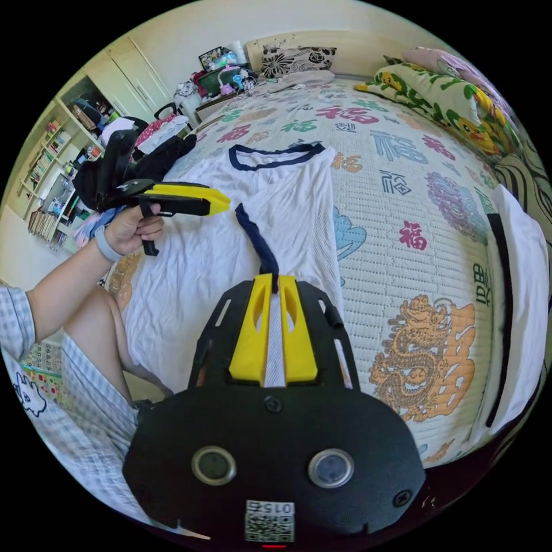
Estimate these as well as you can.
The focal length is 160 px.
I want to know how far the spot at pixel (232, 333) is from the camera.
=> 7.4 centimeters
Is it the spot at pixel (166, 237) or the spot at pixel (225, 348) that's closer to the camera?
=> The spot at pixel (225, 348)
The spot at pixel (357, 271) — depth?
=> 18.4 centimeters
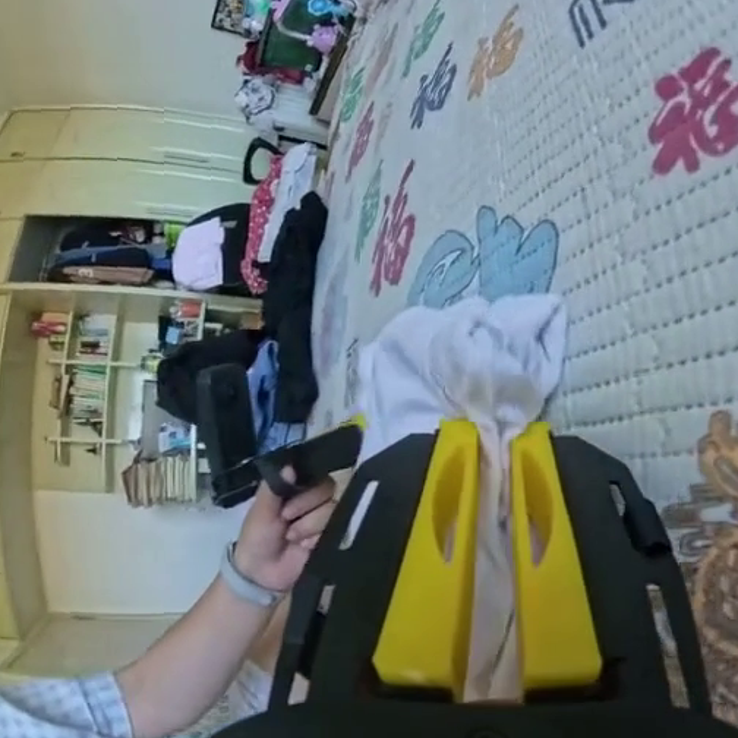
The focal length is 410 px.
I want to know how far the spot at pixel (315, 378) is from the camera.
=> 66.4 centimeters
Is it the spot at pixel (415, 192) or the spot at pixel (372, 322) that's closer to the camera?
=> The spot at pixel (415, 192)
The spot at pixel (186, 365) — depth?
=> 78.9 centimeters
